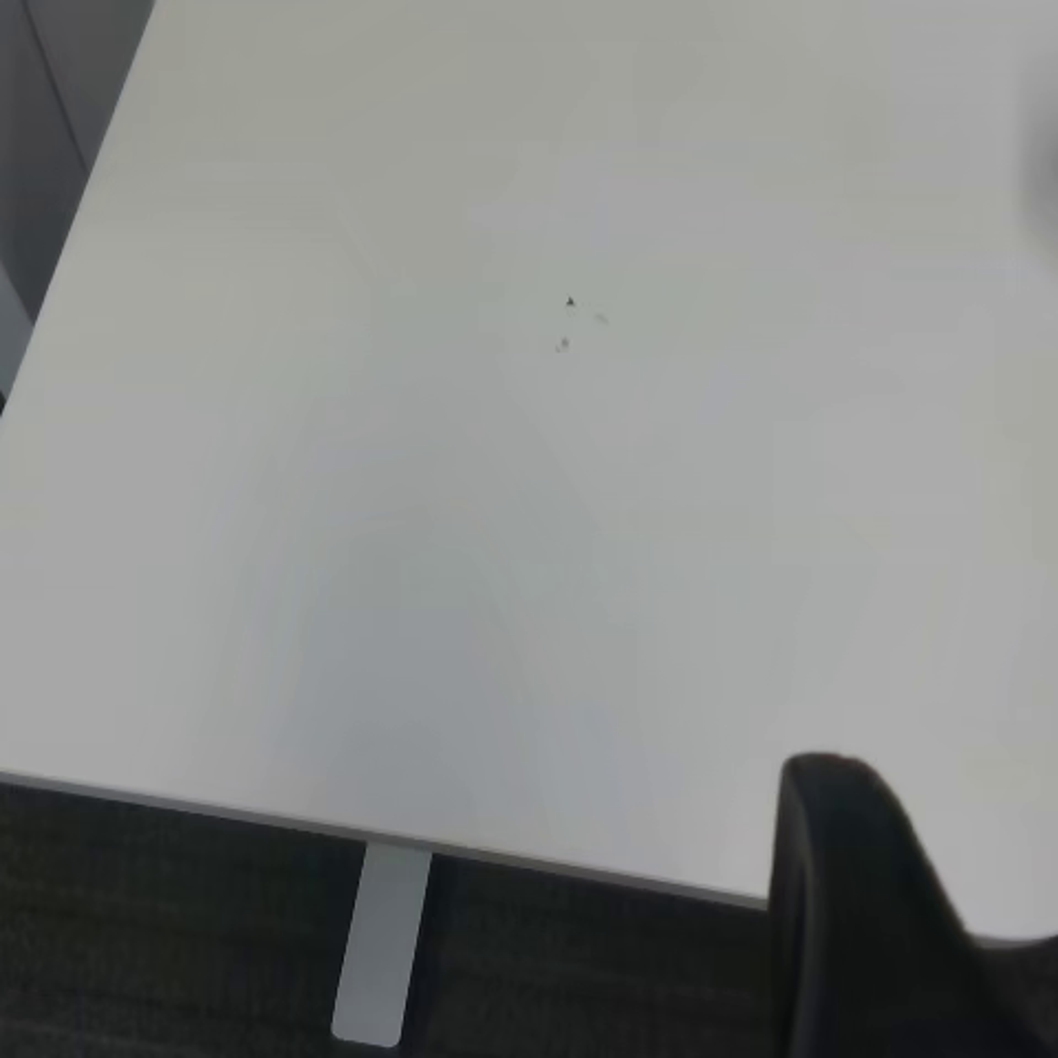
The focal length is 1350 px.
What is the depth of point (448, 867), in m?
1.41
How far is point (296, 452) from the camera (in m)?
0.54
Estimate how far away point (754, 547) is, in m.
0.52
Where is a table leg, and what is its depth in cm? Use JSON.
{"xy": [375, 970], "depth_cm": 134.1}
